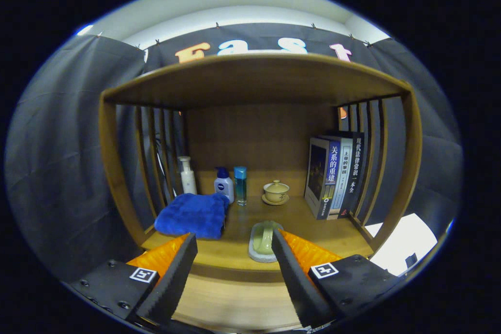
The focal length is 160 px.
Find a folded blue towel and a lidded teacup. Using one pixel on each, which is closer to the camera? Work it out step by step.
Folded blue towel: at (192, 214), depth: about 37.1 cm
Lidded teacup: at (276, 191), depth: about 48.5 cm
Depths: 37.1 < 48.5
Answer: folded blue towel
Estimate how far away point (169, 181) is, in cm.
46.0
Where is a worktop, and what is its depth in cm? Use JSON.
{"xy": [229, 254], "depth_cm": 29.7}
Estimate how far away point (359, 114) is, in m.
0.290
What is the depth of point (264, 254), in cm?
26.2
